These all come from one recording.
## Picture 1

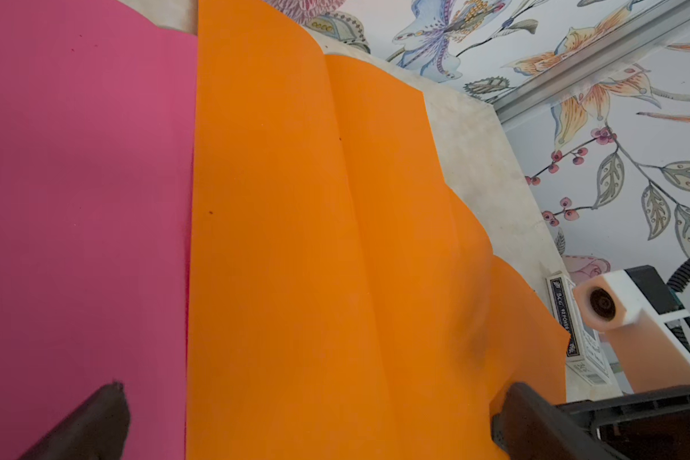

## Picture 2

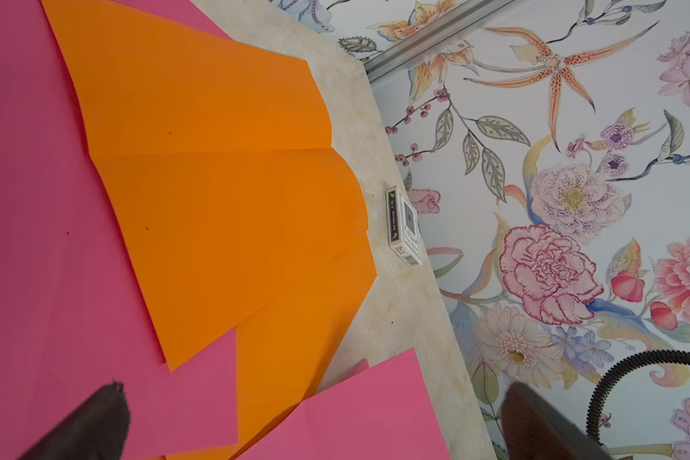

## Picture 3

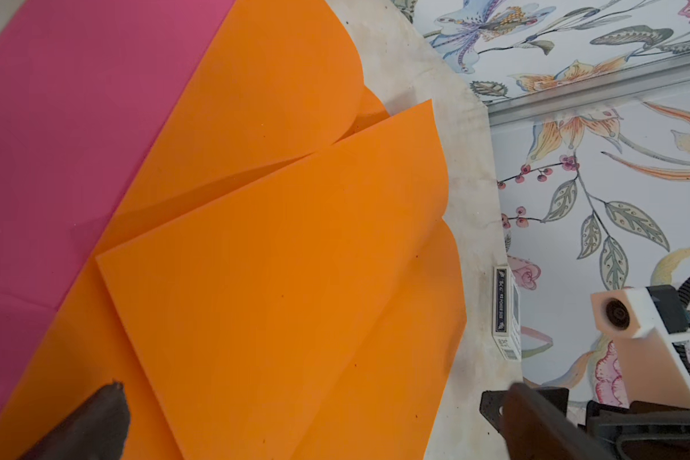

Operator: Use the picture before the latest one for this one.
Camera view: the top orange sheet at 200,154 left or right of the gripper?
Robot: left
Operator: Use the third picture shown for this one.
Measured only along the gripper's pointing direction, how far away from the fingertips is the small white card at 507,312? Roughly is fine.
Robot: 29 centimeters
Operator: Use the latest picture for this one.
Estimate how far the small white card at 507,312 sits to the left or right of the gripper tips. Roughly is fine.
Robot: right 23 centimeters
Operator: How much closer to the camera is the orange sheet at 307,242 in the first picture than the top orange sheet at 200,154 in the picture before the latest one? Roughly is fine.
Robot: 7 centimeters
